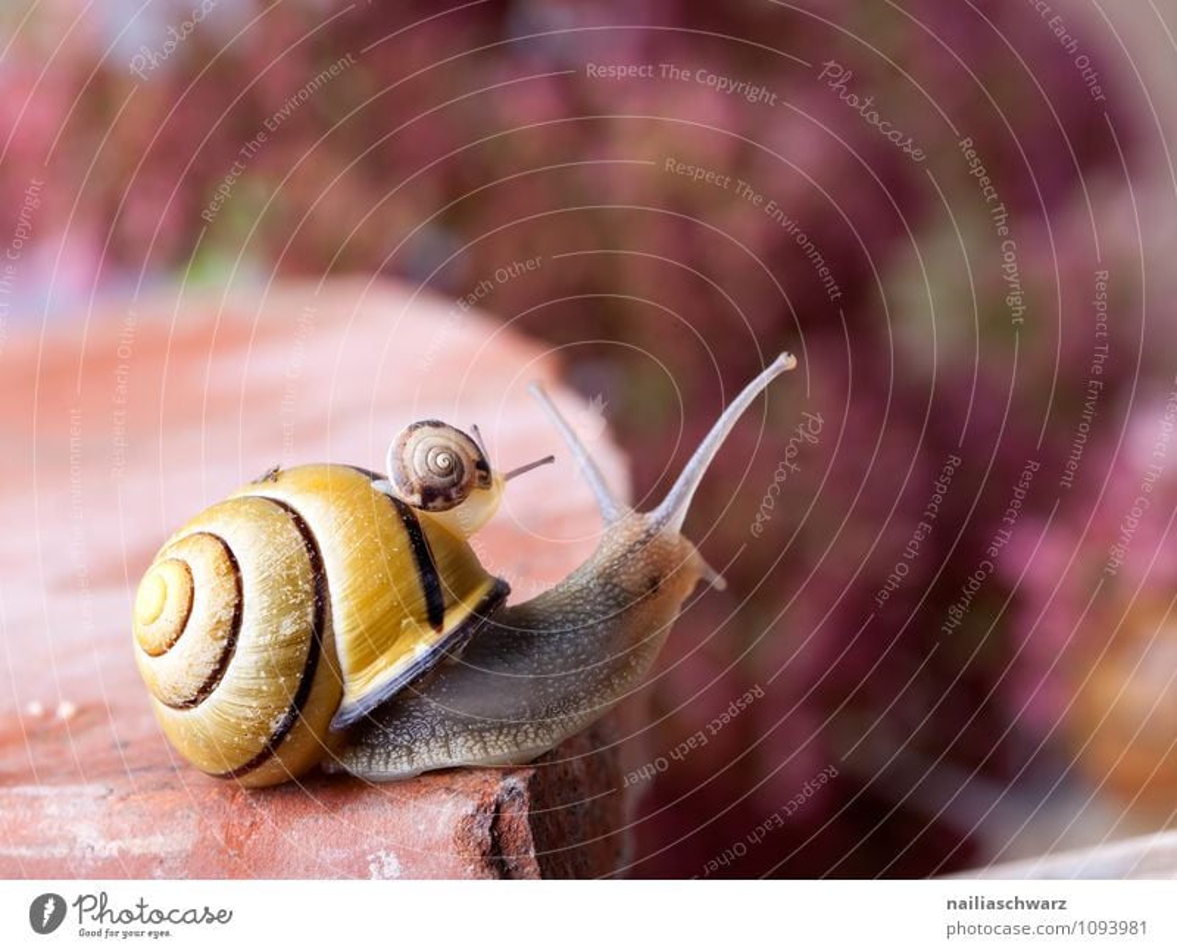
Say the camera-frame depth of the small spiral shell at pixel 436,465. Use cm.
Approximately 10.7 cm
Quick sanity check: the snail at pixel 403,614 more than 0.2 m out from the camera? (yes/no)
No
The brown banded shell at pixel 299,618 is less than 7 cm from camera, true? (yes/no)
No
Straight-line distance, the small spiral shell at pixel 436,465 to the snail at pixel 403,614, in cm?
Approximately 0.9 cm
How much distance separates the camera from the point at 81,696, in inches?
Approximately 5.1 in
